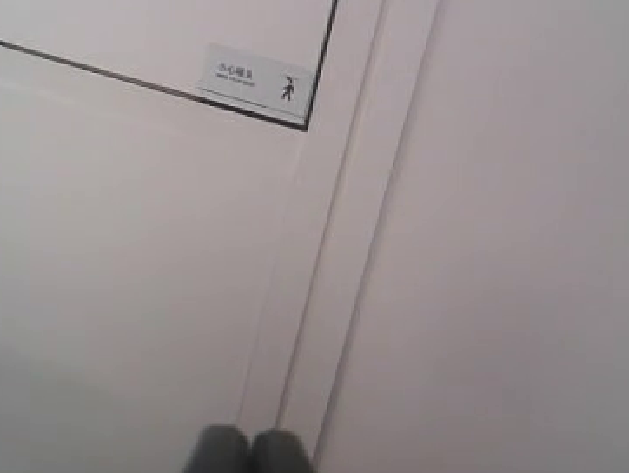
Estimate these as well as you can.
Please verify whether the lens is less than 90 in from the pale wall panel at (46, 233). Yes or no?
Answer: yes
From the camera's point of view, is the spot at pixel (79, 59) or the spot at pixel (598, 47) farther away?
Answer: The spot at pixel (79, 59).
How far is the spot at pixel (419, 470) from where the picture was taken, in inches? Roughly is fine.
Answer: It's 39 in away.
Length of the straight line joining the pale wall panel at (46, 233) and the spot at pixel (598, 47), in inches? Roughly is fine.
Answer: It's about 27 in.
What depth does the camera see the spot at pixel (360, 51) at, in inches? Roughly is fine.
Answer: About 37 in from the camera.
